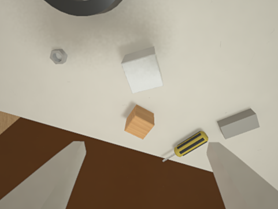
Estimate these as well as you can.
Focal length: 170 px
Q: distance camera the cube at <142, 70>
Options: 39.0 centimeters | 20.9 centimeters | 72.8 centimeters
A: 20.9 centimeters
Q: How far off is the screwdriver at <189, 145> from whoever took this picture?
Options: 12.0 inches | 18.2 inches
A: 12.0 inches
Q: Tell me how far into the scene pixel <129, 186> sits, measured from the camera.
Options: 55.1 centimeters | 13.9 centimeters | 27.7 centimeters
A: 55.1 centimeters
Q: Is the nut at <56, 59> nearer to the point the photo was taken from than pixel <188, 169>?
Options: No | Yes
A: Yes
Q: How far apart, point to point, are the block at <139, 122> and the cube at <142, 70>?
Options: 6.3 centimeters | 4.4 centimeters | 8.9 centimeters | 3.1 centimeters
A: 8.9 centimeters
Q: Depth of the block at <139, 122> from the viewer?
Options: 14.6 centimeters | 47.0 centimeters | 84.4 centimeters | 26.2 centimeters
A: 26.2 centimeters
